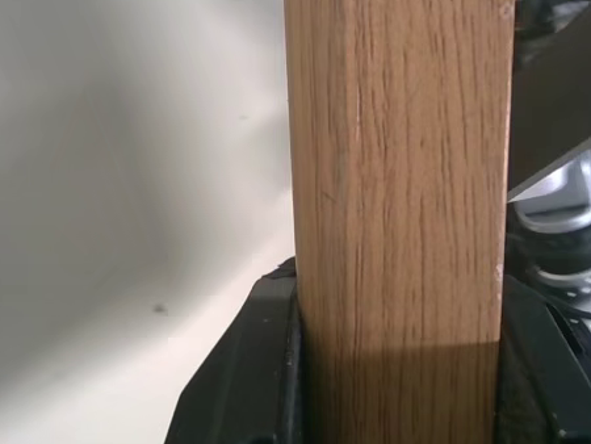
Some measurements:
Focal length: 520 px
Along the viewing direction, how far away is the spot at (411, 281)?
Options: 2.7 in | 1.4 in
Answer: 2.7 in
Along the viewing direction, how far away is the spot at (477, 339)?
Options: 1.8 in | 2.7 in | 3.9 in | 5.7 in
Answer: 2.7 in
Along the viewing direction, how far away is the spot at (272, 372)?
Options: 4.8 in | 9.1 in | 2.5 in | 17.3 in
Answer: 2.5 in
